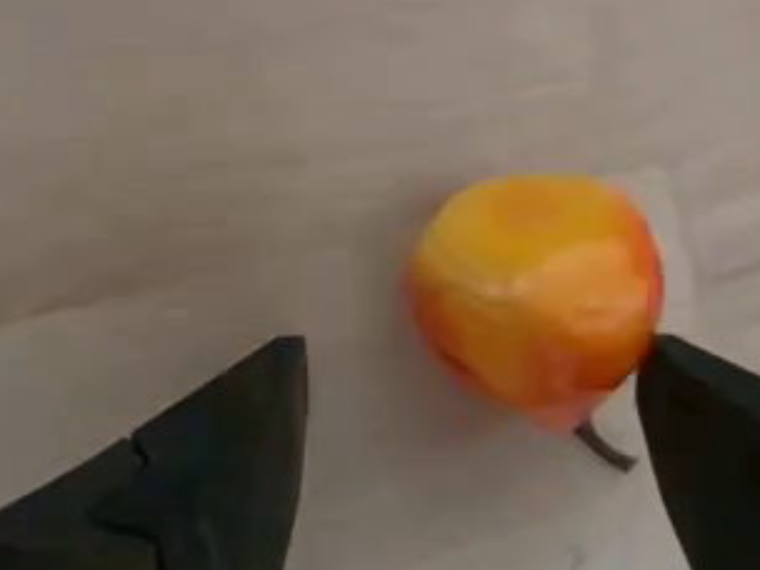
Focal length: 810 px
- Estimate the small orange pumpkin-like fruit's real width, not how big it looks in the image. Give it in cm. Answer in a sentence.
- Edge to edge, the small orange pumpkin-like fruit spans 3.0 centimeters.
- Work out whether the small orange pumpkin-like fruit or the stem is the more distant one. Answer in a sentence.
- As for the small orange pumpkin-like fruit and the stem, the farther away is the stem.
